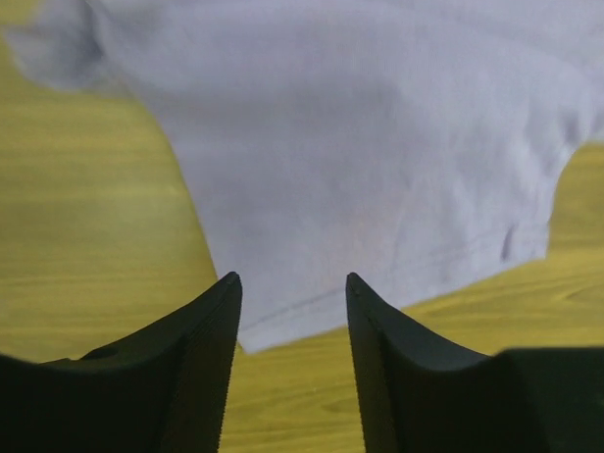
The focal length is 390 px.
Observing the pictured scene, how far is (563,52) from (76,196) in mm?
235

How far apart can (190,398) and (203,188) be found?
0.370 ft

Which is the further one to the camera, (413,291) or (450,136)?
(413,291)

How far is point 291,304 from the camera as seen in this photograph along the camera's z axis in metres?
0.214

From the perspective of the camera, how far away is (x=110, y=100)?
0.162m

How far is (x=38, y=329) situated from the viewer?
0.646 feet

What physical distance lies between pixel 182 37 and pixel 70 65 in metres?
0.046

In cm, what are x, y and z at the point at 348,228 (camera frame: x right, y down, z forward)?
(2.4, 0.1, 20.1)

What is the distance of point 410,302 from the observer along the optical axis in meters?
0.225

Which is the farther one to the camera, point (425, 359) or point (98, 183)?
point (98, 183)

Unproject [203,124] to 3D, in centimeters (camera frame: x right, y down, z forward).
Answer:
(-4.3, -4.5, 17.0)

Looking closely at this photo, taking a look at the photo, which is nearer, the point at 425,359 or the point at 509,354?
the point at 509,354

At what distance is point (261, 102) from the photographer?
0.560ft

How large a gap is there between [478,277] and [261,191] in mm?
139

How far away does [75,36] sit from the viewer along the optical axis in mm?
152

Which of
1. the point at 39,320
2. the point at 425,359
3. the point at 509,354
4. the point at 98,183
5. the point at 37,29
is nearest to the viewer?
the point at 509,354

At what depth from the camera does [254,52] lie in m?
0.163

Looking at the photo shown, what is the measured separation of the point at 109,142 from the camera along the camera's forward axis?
0.168 m

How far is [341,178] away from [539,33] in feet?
0.365

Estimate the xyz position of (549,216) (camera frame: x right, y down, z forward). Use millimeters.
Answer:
(143, -6, 218)

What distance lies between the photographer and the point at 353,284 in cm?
12.7

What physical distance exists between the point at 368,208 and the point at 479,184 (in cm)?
6.2

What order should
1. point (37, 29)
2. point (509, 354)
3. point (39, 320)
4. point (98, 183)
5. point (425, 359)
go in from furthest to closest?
point (39, 320) → point (98, 183) → point (37, 29) → point (425, 359) → point (509, 354)
